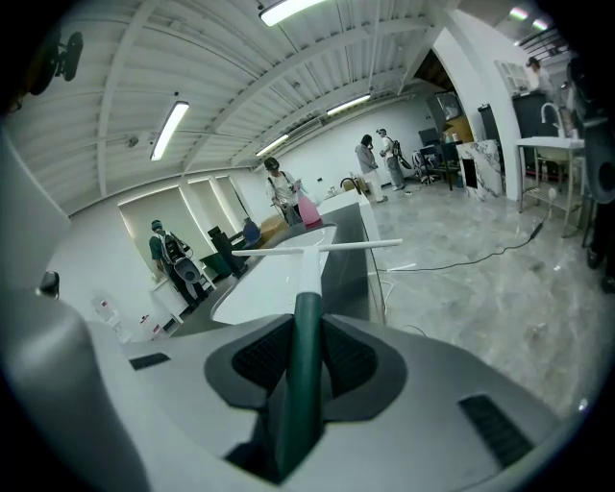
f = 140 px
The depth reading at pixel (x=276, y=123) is 3.07 m.
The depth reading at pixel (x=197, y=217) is 3.10 m.
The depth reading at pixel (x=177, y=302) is 1.90 m.
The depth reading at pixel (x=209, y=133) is 1.91 m.
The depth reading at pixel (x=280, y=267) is 0.42 m.
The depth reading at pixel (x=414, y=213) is 1.87 m.
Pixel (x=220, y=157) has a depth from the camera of 3.37 m.
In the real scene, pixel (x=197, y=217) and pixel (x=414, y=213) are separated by 4.59 m, point to point.
